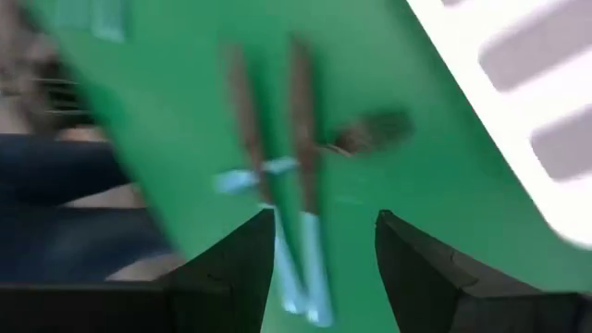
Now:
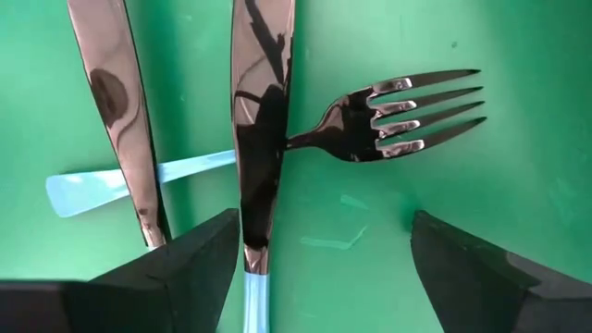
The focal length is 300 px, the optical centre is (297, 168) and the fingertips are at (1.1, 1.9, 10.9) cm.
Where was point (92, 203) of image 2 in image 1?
[233, 184]
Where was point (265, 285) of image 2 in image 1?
[316, 220]
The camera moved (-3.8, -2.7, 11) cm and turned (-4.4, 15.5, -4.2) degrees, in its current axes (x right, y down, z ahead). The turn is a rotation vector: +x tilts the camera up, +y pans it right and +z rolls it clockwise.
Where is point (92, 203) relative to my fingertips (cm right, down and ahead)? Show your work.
Match in image 1: (233, 184)
Lens distortion: small
Without the rotation = (233, 184) rotated by (4.4, -15.5, 4.2) degrees = (140, 153)
Parallax in y = 153 - 203 = -50 px
Pixels from centre = 153 - 168 = -15 px
Depth = (focal length · move down - pixels from centre · move ahead) / parallax = (300 · (-2.7) - (-15) · 11) / (-50) = (-810 - (-165)) / (-50) = -645 / (-50) = 12.9 cm
Right of the camera = (x - centre x) · depth / focal length = (92 - 297) · 12.9 / 300 = -8.8 cm
Down from the camera = (y - centre y) · depth / focal length = (203 - 168) · 12.9 / 300 = 1.5 cm
Offset = (right, down, depth) - fingertips = (-8.8, 1.5, 12.9) - (1.1, 1.9, 10.9) = (-9.9, -0.4, 2.0) cm
Between the fingers? no
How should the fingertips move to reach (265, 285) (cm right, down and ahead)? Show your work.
Match in image 1: (316, 220)
Lens distortion: small
Without the rotation = (316, 220) rotated by (4.4, -15.5, 4.2) degrees = (231, 196)
Parallax in y = 196 - 285 = -89 px
Pixels from centre = 196 - 168 = 28 px
Depth = (focal length · move down - pixels from centre · move ahead) / parallax = (300 · (-2.7) - 28 · 11) / (-89) = (-810 - 308) / (-89) = -1118 / (-89) = 12.6 cm
Right of the camera = (x - centre x) · depth / focal length = (265 - 297) · 12.6 / 300 = -1.3 cm
Down from the camera = (y - centre y) · depth / focal length = (285 - 168) · 12.6 / 300 = 4.9 cm
Offset = (right, down, depth) - fingertips = (-1.3, 4.9, 12.6) - (1.1, 1.9, 10.9) = (-2.4, 3.0, 1.7) cm
Between the fingers? no
